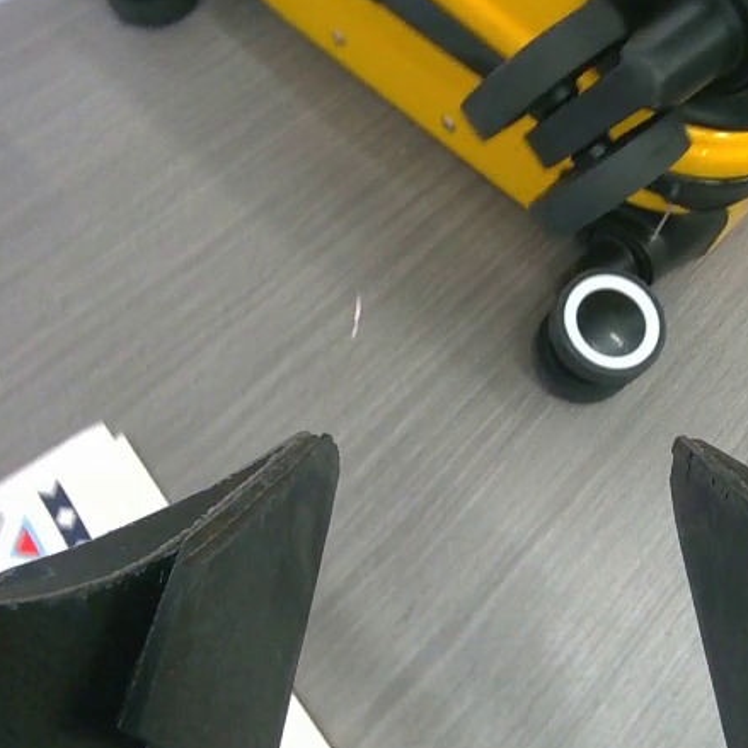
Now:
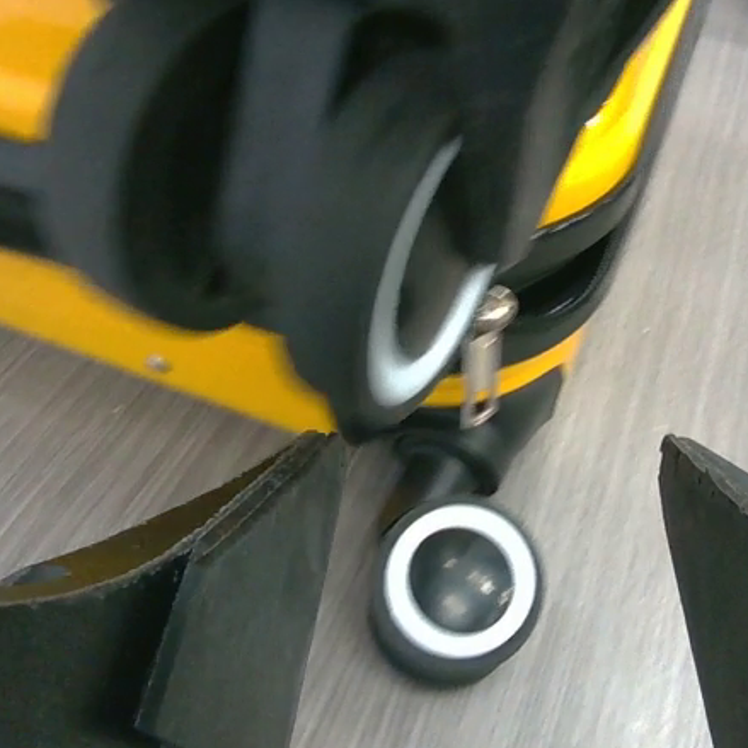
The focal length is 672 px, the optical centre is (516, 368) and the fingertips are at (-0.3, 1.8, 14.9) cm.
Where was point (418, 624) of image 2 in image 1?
[576, 337]
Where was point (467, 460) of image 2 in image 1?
[637, 256]
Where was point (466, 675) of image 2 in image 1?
[596, 378]
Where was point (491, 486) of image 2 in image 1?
[648, 279]
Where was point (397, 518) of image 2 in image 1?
[580, 272]
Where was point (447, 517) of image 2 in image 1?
[614, 282]
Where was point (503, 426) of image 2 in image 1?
[671, 244]
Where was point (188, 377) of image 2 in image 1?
[459, 139]
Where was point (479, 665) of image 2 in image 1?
[608, 373]
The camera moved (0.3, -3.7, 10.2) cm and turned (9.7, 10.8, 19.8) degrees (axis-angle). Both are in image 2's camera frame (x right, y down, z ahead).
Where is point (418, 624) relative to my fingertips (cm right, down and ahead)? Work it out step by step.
Same point in image 1: (576, 337)
Lens distortion: small
Without the rotation = (576, 337) rotated by (-9.7, -10.8, -19.8) degrees = (457, 453)
Parallax in y = 453 − 624 = -171 px
Pixels from centre = 453 − 368 = 85 px
Depth = (focal length × move down − pixels from centre × move ahead) / parallax = (672 × (-3.7) − 85 × 10.2) / (-171) = (-2486.4 − 867) / (-171) = -3353.4 / (-171) = 19.6 cm
Right of the camera = (x − centre x) × depth / focal length = (418 − 516) × 19.6 / 672 = -2.9 cm
Down from the camera = (y − centre y) × depth / focal length = (624 − 368) × 19.6 / 672 = 7.5 cm
Offset = (right, down, depth) − fingertips = (-2.9, 7.5, 19.6) − (-0.3, 1.8, 14.9) = (-2.6, 5.7, 4.7) cm
Between the fingers? no
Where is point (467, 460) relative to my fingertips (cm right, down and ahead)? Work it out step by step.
Same point in image 1: (637, 256)
Lens distortion: small
Without the rotation = (637, 256) rotated by (-9.7, -10.8, -19.8) degrees = (486, 358)
Parallax in y = 358 − 460 = -102 px
Pixels from centre = 358 − 368 = -10 px
Depth = (focal length × move down − pixels from centre × move ahead) / parallax = (672 × (-3.7) − (-10) × 10.2) / (-102) = (-2486.4 − (-102)) / (-102) = -2384.4 / (-102) = 23.4 cm
Right of the camera = (x − centre x) × depth / focal length = (467 − 516) × 23.4 / 672 = -1.7 cm
Down from the camera = (y − centre y) × depth / focal length = (460 − 368) × 23.4 / 672 = 3.2 cm
Offset = (right, down, depth) − fingertips = (-1.7, 3.2, 23.4) − (-0.3, 1.8, 14.9) = (-1.4, 1.4, 8.5) cm
Between the fingers? no
